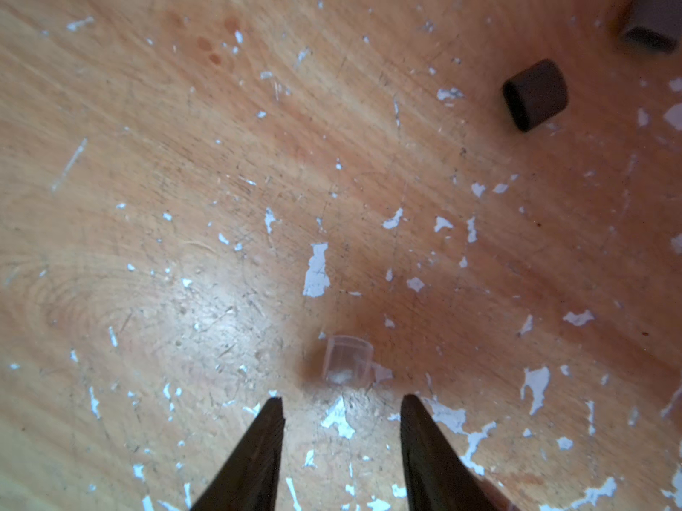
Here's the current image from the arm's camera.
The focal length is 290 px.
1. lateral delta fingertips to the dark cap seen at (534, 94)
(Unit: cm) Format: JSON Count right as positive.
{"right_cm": 6.1}
